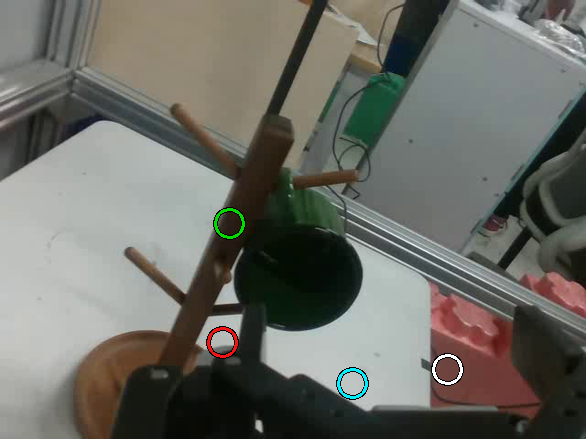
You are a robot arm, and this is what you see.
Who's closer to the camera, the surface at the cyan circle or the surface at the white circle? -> The surface at the cyan circle
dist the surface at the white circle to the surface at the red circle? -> 842 mm
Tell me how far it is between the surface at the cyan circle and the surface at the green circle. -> 348 mm
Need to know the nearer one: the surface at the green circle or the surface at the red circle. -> The surface at the green circle
